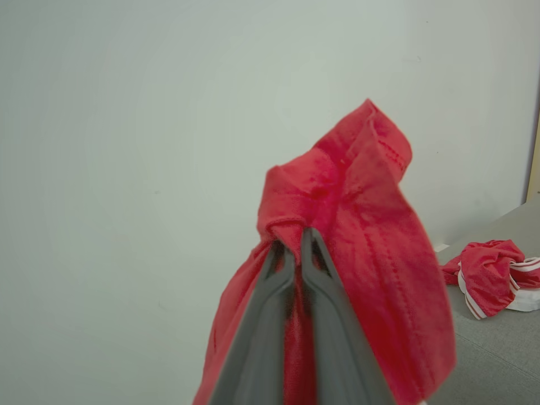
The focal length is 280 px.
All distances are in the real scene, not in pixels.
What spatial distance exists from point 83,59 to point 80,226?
0.28m

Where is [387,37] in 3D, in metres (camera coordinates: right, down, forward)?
(0.322, -0.453, 0.736)

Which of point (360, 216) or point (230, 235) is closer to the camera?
point (360, 216)

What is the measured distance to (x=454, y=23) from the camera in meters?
0.85

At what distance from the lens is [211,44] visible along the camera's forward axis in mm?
549

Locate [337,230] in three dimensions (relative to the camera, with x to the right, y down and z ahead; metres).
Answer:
(0.027, 0.011, 0.108)

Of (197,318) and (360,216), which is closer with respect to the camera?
(360,216)

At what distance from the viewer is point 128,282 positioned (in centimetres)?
56.2

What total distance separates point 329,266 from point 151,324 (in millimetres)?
630

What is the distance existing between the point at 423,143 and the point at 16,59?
1010 mm

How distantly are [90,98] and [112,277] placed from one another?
32.9 cm

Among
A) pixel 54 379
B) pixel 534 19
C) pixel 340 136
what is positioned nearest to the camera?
pixel 340 136

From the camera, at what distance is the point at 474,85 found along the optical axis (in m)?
0.95

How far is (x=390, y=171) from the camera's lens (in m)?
0.10

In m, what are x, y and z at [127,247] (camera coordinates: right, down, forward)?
(-0.279, 0.088, 0.549)

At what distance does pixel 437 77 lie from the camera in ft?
2.82

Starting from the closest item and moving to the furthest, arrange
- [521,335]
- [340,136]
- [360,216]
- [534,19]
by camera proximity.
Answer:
[360,216] → [340,136] → [521,335] → [534,19]

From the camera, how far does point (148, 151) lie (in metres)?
0.54

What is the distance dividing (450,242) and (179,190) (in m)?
1.09

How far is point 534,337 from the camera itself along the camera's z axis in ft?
1.27

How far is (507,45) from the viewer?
1015 mm

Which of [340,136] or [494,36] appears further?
[494,36]

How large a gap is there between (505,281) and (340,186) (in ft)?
1.67
